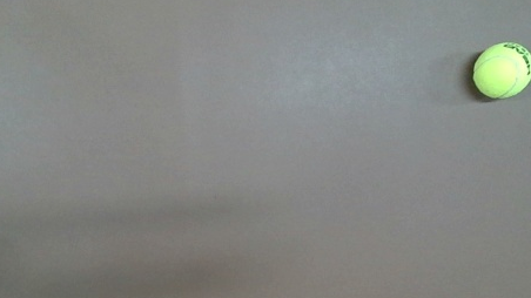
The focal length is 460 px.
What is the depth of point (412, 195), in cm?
63.0
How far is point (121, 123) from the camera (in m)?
0.620
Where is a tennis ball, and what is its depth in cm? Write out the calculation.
Pixel: (503, 68)
Endpoints: (503, 42), (503, 97)
Apparent size = 97 - 42 = 55 px
Real size ≈ 6.6 cm
Depth = focal length × real size / apparent size = 460 × 6.6 / 55 = 55.2 cm
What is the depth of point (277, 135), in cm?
61.8
